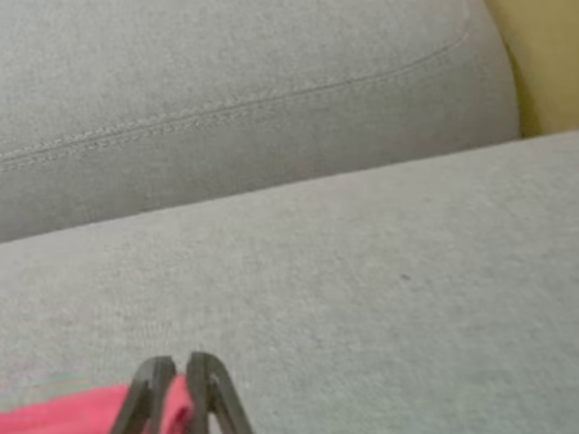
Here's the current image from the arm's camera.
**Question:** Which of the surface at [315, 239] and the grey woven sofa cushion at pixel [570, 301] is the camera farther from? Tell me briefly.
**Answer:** The surface at [315, 239] is farther.

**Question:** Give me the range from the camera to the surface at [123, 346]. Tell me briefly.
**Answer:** 21.2cm or so.

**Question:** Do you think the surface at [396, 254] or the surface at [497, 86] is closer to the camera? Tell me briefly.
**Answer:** That would be the surface at [396, 254].

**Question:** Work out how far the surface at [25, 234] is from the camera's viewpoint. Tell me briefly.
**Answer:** I'd say 38.5cm.

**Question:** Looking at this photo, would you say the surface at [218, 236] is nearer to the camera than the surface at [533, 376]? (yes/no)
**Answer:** No.

